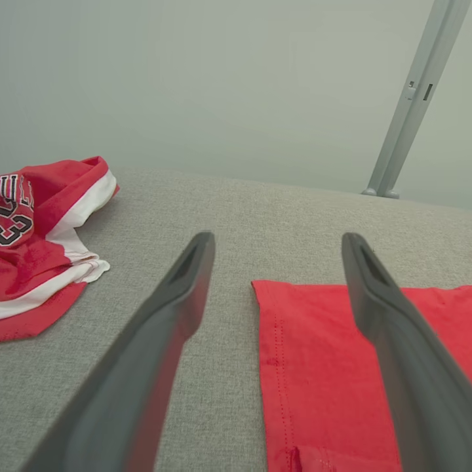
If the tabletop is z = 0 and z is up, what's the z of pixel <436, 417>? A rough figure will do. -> 16 cm
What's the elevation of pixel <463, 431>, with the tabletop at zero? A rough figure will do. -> 17 cm
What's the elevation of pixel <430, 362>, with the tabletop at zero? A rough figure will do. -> 16 cm
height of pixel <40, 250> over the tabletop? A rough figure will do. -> 2 cm
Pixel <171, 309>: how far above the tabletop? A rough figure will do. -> 16 cm
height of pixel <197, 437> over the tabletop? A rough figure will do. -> 0 cm
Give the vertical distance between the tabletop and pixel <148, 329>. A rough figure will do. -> 16 cm
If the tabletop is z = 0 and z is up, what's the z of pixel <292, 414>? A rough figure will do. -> 0 cm
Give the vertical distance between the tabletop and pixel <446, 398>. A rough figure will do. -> 16 cm
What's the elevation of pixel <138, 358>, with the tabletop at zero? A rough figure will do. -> 16 cm
